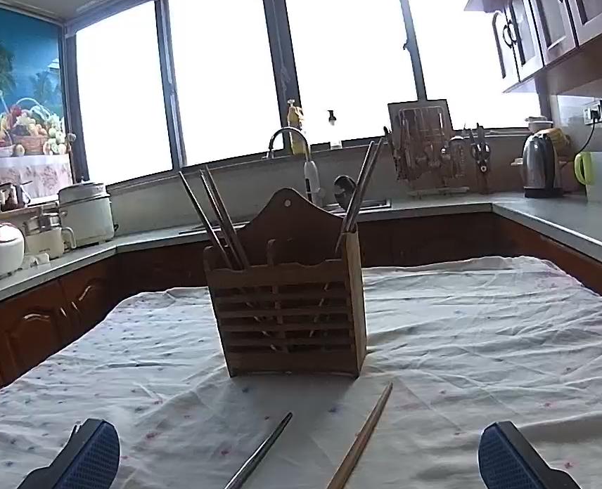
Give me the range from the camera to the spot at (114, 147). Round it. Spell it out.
two hundred thirty-eight centimetres
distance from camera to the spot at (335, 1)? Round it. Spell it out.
two hundred two centimetres
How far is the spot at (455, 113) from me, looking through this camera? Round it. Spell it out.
two hundred one centimetres
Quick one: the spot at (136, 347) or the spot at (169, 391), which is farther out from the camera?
the spot at (136, 347)
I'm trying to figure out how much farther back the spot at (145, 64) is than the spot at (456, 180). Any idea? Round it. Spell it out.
fifty-two centimetres
